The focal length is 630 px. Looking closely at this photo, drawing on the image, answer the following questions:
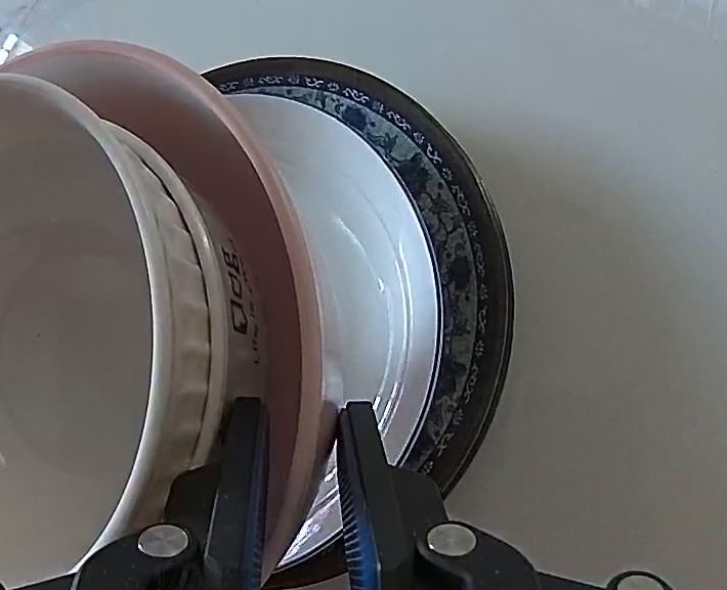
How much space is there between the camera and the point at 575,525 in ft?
0.617

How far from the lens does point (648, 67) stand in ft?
0.685

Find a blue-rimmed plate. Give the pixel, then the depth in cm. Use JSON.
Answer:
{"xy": [448, 219], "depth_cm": 18.6}

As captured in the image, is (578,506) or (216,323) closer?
(216,323)

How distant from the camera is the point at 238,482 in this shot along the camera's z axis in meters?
0.091

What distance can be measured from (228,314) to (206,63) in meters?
0.206

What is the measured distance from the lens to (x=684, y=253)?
0.194 meters

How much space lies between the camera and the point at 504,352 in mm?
183

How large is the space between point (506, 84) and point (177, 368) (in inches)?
7.07

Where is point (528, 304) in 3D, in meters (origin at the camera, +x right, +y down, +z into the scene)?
(0.056, 0.003, 0.209)

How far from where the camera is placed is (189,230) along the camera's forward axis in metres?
0.112

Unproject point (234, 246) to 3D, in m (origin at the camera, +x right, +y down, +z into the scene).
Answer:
(-0.026, -0.010, 0.125)

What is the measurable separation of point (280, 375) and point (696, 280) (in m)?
0.148

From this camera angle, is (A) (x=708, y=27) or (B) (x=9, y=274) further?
(A) (x=708, y=27)

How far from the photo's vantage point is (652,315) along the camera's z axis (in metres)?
0.194

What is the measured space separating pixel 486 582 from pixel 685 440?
142mm

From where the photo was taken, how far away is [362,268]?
8.00 inches

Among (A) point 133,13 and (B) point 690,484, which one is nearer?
(B) point 690,484
